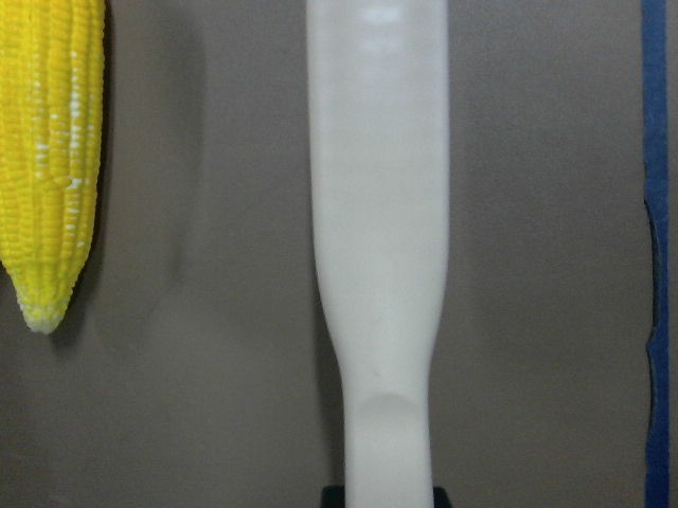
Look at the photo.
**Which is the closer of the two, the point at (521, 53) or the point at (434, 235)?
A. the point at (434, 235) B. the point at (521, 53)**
A.

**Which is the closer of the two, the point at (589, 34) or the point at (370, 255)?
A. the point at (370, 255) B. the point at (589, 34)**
A.

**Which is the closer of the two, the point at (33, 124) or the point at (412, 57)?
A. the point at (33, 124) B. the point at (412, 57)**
B.

